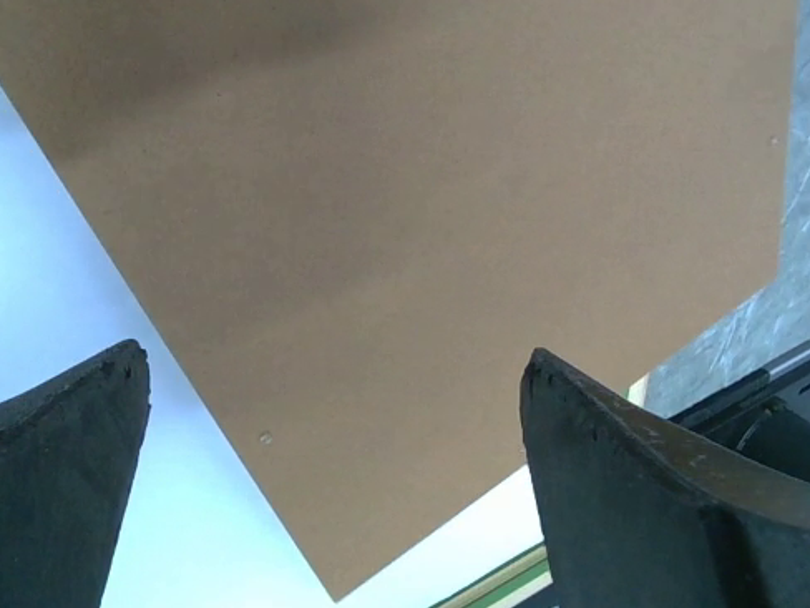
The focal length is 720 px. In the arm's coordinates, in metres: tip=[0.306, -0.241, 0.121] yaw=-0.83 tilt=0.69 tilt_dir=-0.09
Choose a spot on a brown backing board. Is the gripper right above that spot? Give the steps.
Brown backing board: pixel (402, 90)
Where the gripper would land: (190, 220)
Gap right in the image ≈ 0.075 m
Gap up in the image ≈ 0.033 m
Image right, in the arm's axes = (cos(yaw), sin(yaw)) = (cos(-0.83), sin(-0.83)) = (0.675, -0.738)
Image up, in the arm's axes = (-sin(yaw), cos(yaw)) = (0.738, 0.675)
Move = gap right × image right + gap up × image up = 0.075 × (0.675, -0.738) + 0.033 × (0.738, 0.675) = (0.075, -0.033) m
Goal = tip + move = (0.306, -0.241) + (0.075, -0.033) = (0.381, -0.274) m
Length of the move = √(0.075² + (-0.033)²) = 0.082 m
Lined up (within 0.02 m)? 0.082 ≥ 0.02, so no
